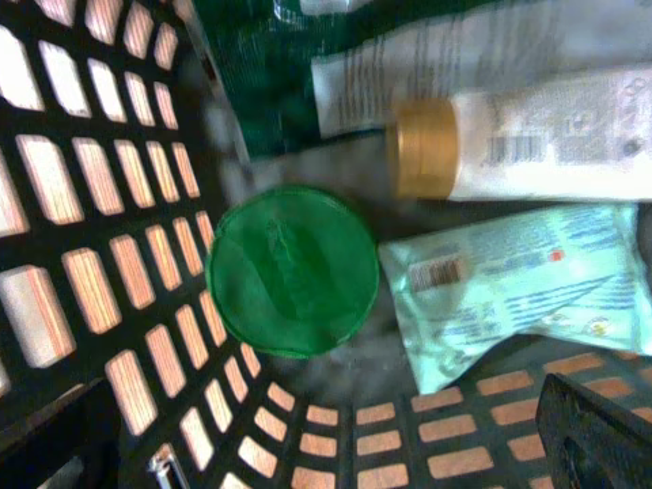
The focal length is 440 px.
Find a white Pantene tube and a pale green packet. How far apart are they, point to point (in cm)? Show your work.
White Pantene tube: at (645, 133), depth ≈ 20.1 cm
Pale green packet: at (534, 272), depth ≈ 21.6 cm
Offset across the image ≈ 7.9 cm
Depth offset = 21.6 - 20.1 = 1.5 cm
Total distance = √(offset across the image² + depth offset²) = √(7.9² + 1.5²) = 8.0 cm
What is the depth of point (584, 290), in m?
0.21
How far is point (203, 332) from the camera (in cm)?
19.6
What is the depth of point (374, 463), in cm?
21.0
